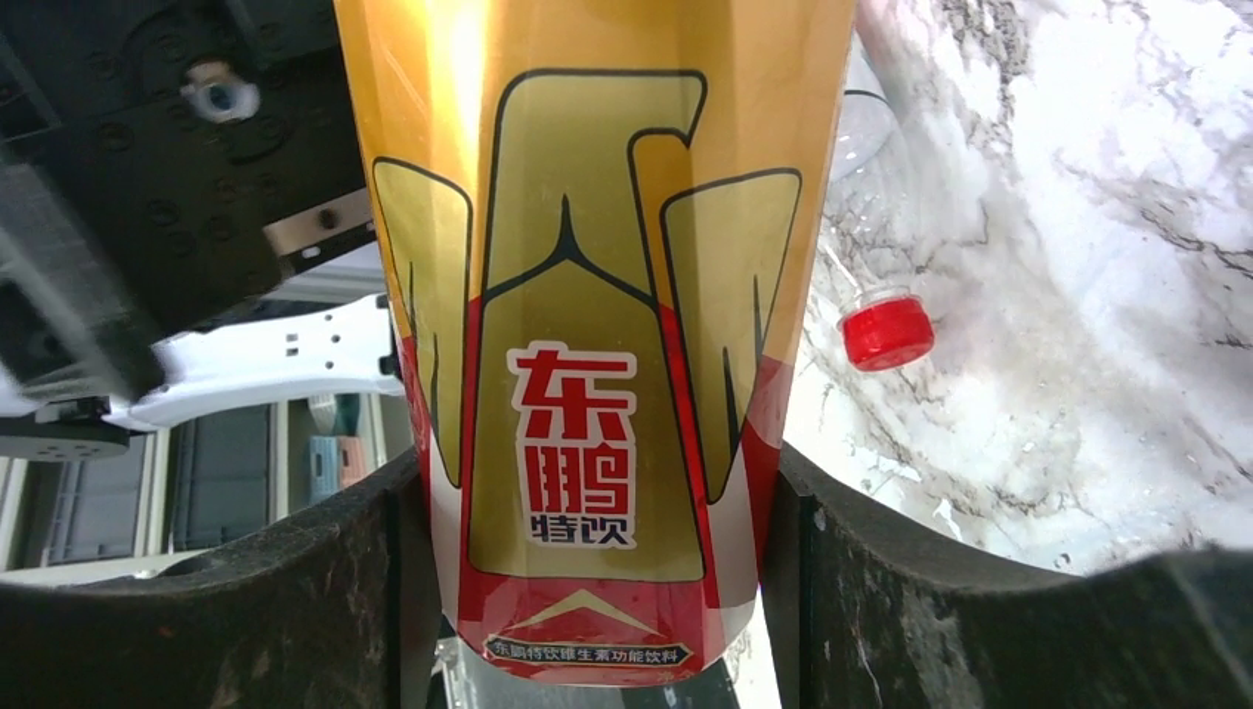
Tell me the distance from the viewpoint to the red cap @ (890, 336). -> 23.6 centimetres
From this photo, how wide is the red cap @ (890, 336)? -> 3.0 centimetres
